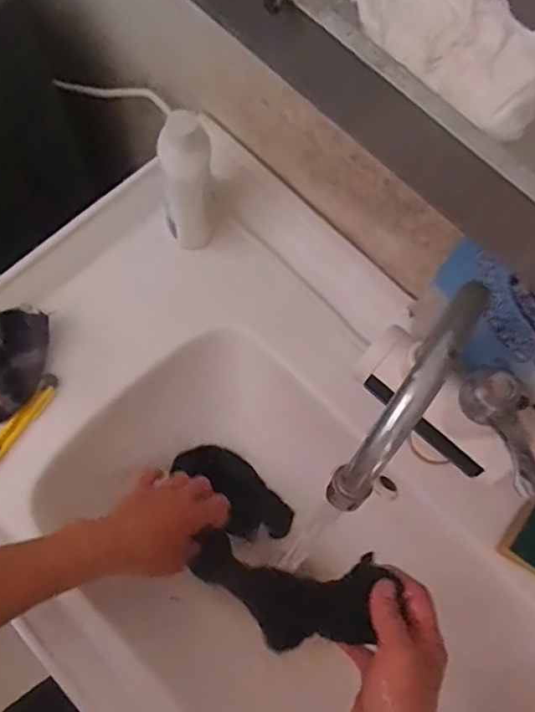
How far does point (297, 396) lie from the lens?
0.642 meters

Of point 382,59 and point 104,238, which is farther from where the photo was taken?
point 104,238

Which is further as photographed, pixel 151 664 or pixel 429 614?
pixel 151 664

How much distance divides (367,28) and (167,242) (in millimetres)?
374

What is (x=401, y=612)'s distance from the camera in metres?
0.416

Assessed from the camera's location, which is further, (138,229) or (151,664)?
(138,229)

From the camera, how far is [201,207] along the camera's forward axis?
591 millimetres

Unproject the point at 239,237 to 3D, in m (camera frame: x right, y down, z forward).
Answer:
(-0.032, -0.117, 0.635)

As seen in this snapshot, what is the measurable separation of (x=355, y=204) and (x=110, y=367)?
0.911ft

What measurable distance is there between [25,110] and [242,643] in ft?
2.050

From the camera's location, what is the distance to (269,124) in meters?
0.599

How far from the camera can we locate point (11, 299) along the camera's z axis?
58.0 centimetres

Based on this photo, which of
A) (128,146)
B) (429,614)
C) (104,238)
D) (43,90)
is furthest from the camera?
(128,146)

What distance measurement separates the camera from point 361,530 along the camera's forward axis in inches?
22.32

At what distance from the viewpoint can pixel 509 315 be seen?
17.77 inches

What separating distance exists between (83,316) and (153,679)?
359 mm

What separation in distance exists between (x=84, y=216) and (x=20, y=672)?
54.9 cm

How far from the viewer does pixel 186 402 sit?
2.031 feet

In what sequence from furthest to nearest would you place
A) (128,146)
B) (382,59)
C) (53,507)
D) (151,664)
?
(128,146) → (53,507) → (151,664) → (382,59)

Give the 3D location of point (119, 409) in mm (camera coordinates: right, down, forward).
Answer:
(-150, 57, 577)

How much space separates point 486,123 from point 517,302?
8.03 inches

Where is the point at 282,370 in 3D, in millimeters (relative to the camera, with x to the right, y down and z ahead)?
(14, 20, 636)

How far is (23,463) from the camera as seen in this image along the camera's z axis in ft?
1.744
